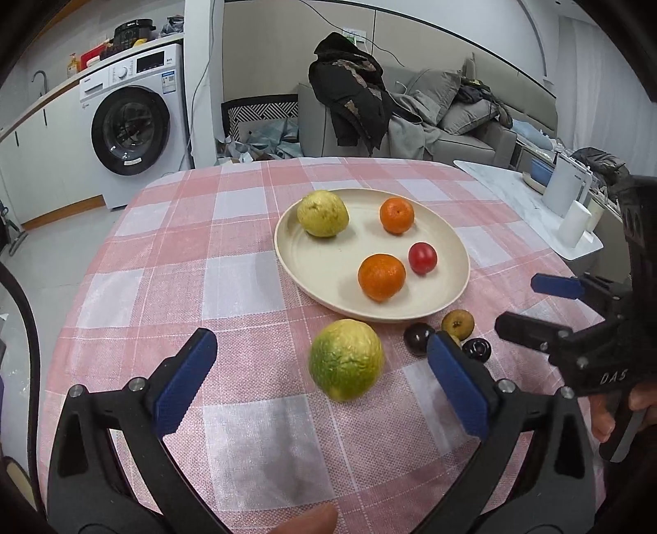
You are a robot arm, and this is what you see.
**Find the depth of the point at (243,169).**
16.2 inches

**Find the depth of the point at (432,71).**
45.3 inches

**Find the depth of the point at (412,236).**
11.1 inches

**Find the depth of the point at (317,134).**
43.7 inches

